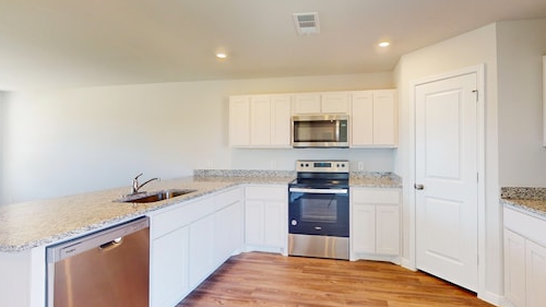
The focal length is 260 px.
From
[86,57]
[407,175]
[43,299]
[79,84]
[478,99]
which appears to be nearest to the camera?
[43,299]

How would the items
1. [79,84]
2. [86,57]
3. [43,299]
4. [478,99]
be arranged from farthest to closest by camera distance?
[79,84], [86,57], [478,99], [43,299]

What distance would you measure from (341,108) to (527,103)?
1947mm

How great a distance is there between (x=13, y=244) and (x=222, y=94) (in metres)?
3.32

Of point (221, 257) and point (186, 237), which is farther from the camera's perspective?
point (221, 257)

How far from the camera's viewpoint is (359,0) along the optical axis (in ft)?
6.06

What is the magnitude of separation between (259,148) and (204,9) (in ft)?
7.24

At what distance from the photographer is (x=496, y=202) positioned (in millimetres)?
2074

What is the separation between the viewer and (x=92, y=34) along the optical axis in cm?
274

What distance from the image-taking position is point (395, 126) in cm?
324

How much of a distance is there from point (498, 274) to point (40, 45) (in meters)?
5.07

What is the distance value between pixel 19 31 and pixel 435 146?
13.9ft

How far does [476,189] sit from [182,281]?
2760mm

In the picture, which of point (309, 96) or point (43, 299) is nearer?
point (43, 299)

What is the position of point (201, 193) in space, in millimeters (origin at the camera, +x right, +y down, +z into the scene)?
(-668, 387, 2626)

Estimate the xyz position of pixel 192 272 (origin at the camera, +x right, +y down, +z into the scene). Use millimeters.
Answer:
(-708, 1085, 2505)

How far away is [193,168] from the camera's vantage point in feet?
14.8

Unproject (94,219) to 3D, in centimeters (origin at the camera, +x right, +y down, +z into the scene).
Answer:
(-106, 39, 172)

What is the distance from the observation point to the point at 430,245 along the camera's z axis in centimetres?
261

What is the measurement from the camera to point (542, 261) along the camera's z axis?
1.62 m

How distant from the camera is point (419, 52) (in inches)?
106

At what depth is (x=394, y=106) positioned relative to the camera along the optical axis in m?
3.23

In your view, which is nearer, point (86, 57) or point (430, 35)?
point (430, 35)
